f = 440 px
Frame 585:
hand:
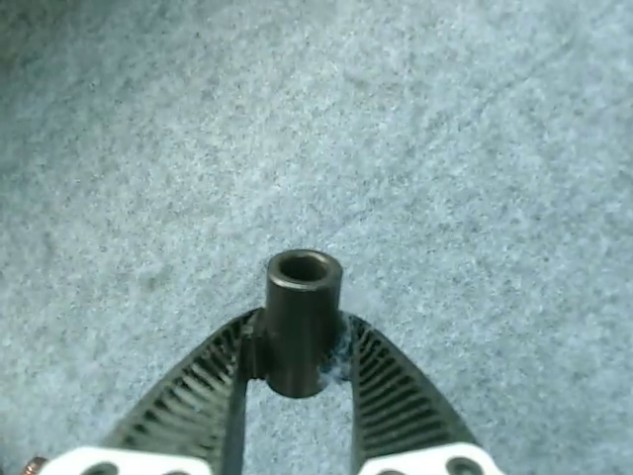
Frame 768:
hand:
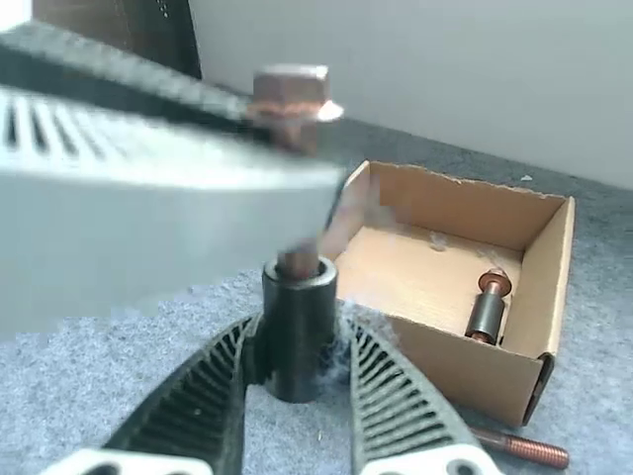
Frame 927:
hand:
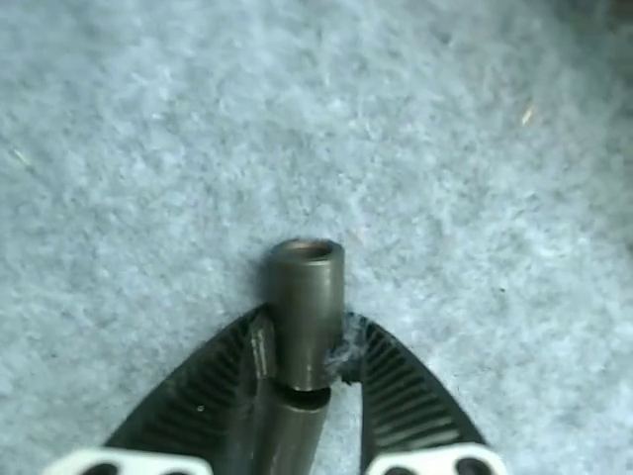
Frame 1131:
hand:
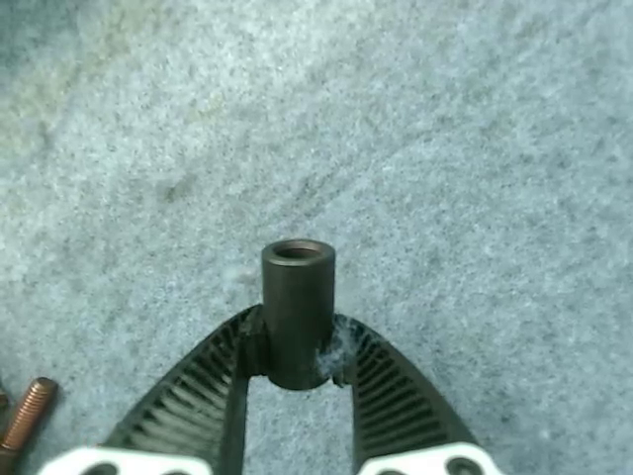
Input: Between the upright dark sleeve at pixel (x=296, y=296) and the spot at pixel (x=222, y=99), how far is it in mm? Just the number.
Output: 104
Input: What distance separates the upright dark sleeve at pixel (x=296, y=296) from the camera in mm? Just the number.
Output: 105
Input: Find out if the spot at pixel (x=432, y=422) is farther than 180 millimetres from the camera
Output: no
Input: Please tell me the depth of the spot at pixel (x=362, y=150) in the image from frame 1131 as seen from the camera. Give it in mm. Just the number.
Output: 162
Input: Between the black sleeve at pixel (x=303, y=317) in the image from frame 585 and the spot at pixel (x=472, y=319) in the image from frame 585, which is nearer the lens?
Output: black sleeve at pixel (x=303, y=317) in the image from frame 585
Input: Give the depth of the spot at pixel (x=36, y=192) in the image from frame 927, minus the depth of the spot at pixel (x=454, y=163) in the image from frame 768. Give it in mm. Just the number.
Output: -354
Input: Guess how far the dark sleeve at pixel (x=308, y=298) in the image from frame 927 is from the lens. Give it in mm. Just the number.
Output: 103
